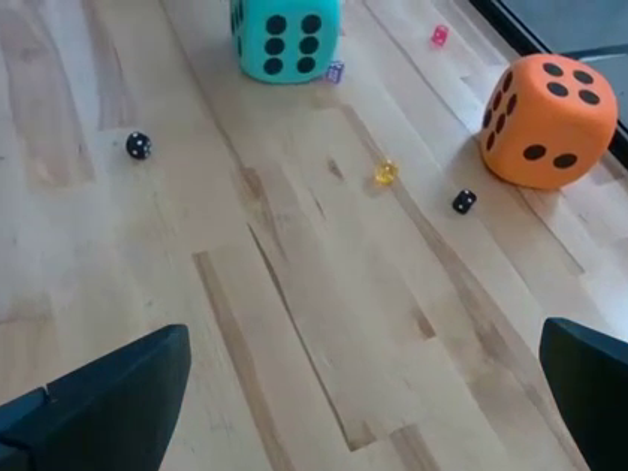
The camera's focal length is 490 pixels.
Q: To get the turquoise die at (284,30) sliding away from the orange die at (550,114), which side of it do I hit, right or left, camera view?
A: right
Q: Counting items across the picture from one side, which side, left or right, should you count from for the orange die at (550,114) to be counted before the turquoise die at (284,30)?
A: right
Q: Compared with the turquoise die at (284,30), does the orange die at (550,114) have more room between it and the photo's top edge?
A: yes
